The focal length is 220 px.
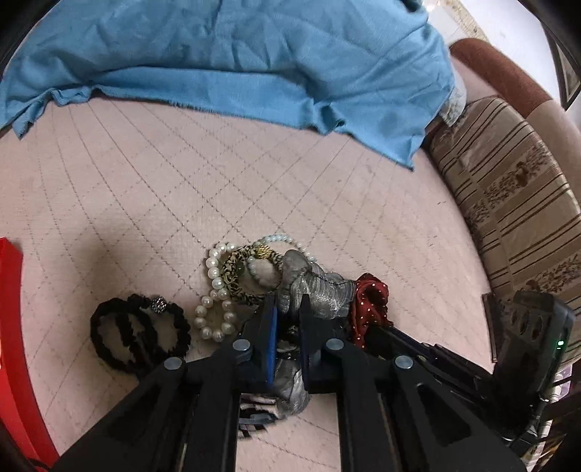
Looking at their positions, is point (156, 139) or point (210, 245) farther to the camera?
point (156, 139)

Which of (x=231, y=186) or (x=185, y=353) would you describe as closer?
(x=185, y=353)

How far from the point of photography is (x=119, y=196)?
0.162 m

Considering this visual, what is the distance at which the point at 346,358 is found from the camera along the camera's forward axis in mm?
69

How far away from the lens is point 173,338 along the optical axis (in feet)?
0.457

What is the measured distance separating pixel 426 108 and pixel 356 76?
0.193 metres

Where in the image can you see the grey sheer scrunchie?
[320, 286]

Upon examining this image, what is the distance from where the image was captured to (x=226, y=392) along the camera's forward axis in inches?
2.15

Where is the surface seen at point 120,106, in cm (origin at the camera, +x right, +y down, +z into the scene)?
(-23.8, -19.5, 20.4)

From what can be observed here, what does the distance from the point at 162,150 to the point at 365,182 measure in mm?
278

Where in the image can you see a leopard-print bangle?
[236, 275]

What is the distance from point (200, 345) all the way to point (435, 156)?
705 millimetres

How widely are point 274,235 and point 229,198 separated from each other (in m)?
0.057

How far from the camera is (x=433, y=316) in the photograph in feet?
0.833

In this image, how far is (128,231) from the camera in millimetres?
155

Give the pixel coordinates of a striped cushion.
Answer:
[515, 203]

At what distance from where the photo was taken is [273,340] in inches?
3.33

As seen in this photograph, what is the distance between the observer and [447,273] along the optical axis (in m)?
0.310

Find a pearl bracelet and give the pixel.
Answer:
(217, 290)

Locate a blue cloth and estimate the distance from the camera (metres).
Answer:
[236, 54], 0.235 metres

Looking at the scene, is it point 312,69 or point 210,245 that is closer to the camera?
point 210,245

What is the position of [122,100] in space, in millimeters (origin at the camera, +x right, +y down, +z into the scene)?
(-247, -214, 209)

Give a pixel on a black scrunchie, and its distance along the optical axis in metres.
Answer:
[138, 333], 0.127 metres
